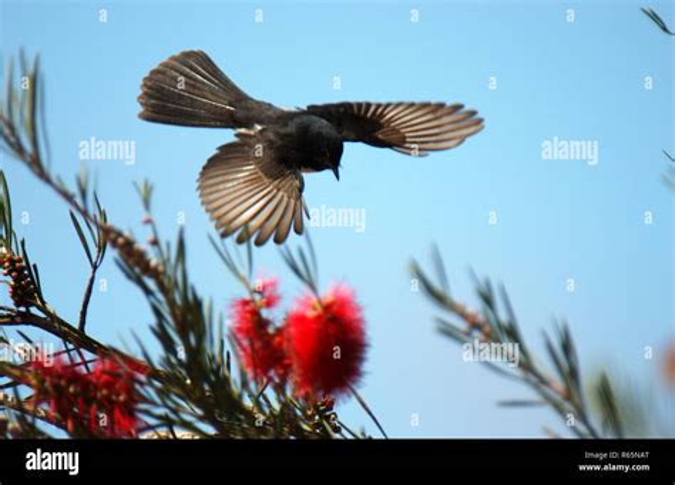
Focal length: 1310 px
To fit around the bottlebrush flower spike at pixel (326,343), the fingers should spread 5.0 centimeters.
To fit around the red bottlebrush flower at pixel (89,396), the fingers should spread 5.0 centimeters.
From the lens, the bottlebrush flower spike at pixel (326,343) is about 82.9 centimeters away.
